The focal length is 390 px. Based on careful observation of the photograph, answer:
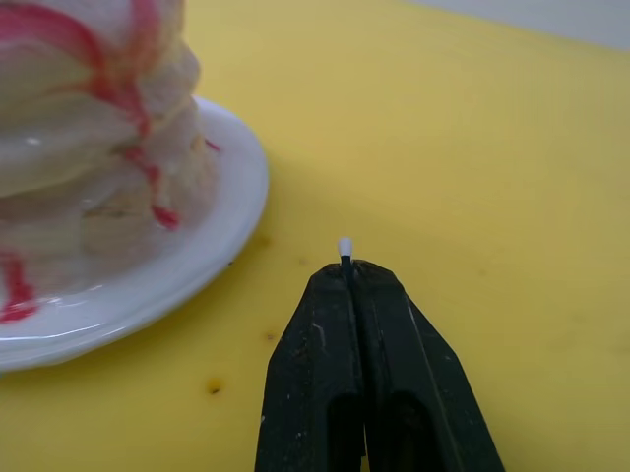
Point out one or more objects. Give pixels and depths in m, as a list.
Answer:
- match (345, 247): 0.114 m

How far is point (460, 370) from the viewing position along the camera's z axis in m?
0.065

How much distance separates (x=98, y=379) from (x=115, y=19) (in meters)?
0.080

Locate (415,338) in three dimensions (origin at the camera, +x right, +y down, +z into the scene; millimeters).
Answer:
(17, 19, 66)

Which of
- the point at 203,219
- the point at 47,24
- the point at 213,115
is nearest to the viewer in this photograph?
the point at 47,24

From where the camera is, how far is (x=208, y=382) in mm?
93

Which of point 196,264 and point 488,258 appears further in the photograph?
point 488,258

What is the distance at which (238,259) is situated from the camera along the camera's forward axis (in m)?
0.120

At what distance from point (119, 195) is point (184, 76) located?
0.032 meters

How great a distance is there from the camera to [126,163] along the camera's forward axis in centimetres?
8.3

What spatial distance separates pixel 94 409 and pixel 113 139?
0.201 feet

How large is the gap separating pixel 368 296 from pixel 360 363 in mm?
16

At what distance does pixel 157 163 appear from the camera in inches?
3.54

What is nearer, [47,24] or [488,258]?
[47,24]

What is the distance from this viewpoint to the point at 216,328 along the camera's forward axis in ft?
0.338

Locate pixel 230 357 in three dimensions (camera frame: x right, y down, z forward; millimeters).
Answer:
(-21, 32, 97)

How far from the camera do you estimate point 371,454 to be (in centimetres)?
6.6

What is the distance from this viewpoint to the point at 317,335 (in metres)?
0.067
